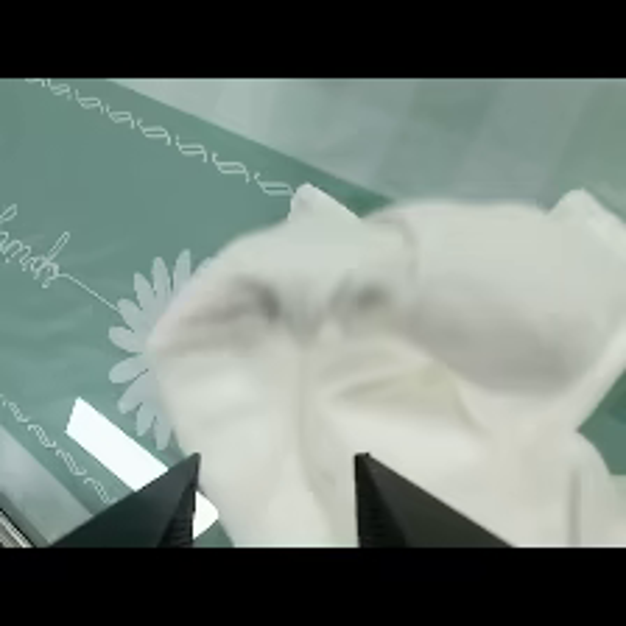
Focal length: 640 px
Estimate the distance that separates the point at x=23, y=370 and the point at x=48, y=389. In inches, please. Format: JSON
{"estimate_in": 1.2}
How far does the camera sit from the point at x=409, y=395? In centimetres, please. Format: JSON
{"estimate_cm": 32.9}
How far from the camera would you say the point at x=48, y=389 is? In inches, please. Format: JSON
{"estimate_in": 18.9}
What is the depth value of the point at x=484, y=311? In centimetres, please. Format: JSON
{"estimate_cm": 31.0}
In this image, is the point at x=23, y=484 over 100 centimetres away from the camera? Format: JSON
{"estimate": false}
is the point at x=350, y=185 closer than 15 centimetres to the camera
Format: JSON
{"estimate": false}
